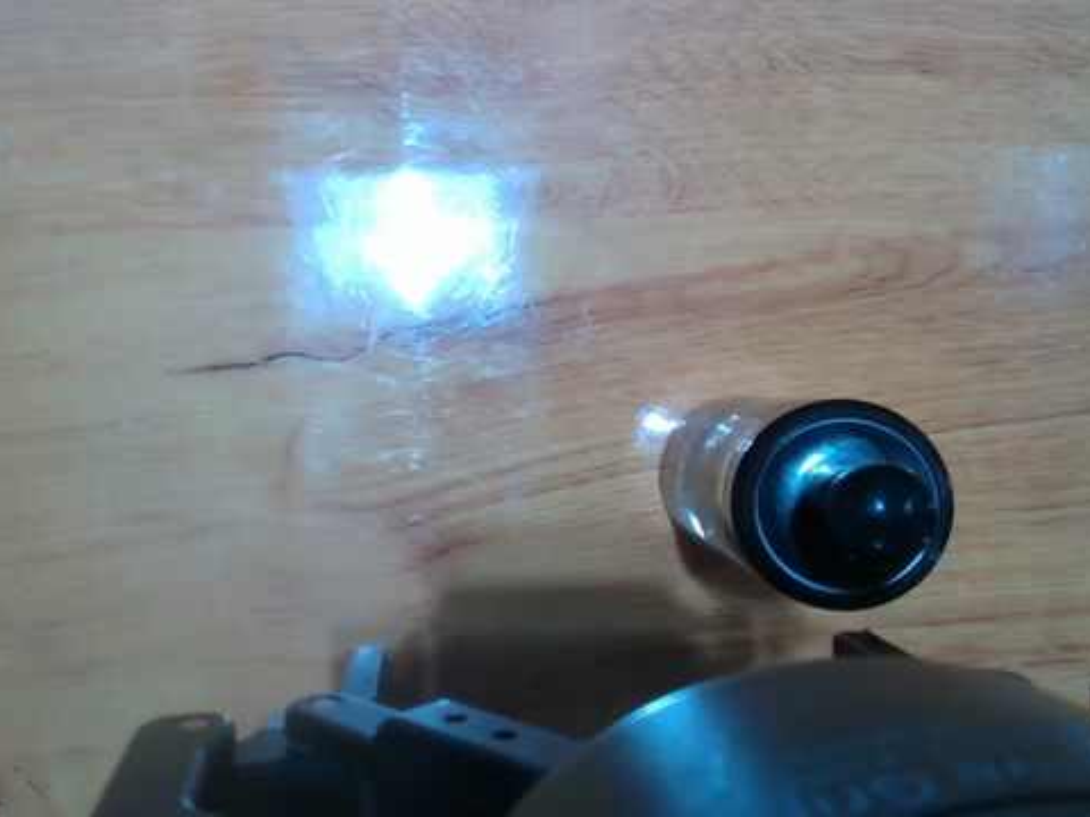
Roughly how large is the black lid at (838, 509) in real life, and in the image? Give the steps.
True size: about 6.3 cm
Edges: (795, 598), (888, 411)
Size in pixels = sqrt((888 - 795)^2 + (598 - 411)^2) = 209 px
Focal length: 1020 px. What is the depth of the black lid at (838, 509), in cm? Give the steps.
Distance from the camera = focal length * true size / size in pixels = 1020 * 6.3 / 209 = 30.7 cm
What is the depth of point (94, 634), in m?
0.43
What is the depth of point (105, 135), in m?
0.42
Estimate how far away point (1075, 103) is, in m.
0.42
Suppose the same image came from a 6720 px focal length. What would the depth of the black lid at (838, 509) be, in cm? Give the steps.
Distance from the camera = focal length * true size / size in pixels = 6720 * 6.3 / 209 = 202.6 cm
